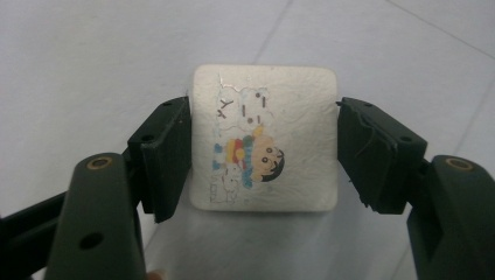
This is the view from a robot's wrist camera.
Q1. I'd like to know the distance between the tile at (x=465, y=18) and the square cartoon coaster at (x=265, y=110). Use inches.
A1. ~3.9 in

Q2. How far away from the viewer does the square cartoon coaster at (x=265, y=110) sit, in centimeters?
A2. 8.9 cm or so.

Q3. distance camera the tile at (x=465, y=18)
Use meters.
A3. Its depth is about 0.108 m.

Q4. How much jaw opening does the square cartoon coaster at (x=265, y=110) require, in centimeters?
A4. Something like 5.1 cm.

